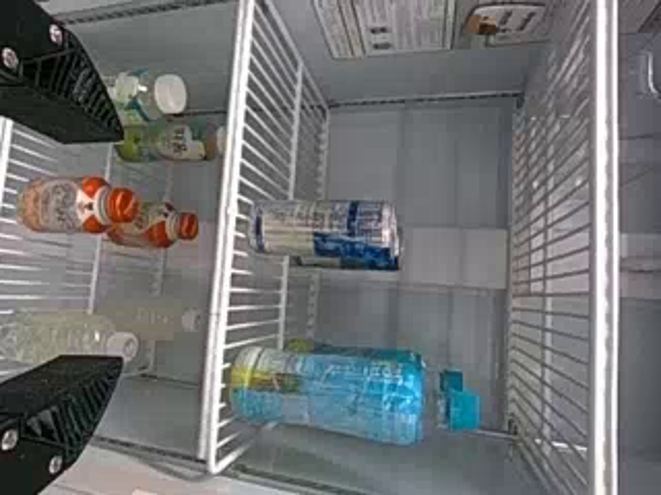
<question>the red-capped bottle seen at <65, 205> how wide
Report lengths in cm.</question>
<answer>approximately 5.8 centimetres</answer>
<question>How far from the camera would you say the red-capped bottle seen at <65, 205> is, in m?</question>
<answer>approximately 0.475 metres</answer>
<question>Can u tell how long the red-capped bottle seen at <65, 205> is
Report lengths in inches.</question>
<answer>approximately 5.2 inches</answer>
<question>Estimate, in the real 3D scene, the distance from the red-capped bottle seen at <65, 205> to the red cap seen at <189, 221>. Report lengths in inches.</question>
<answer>approximately 7.0 inches</answer>
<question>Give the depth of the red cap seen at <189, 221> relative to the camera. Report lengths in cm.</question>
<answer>approximately 62.0 centimetres</answer>
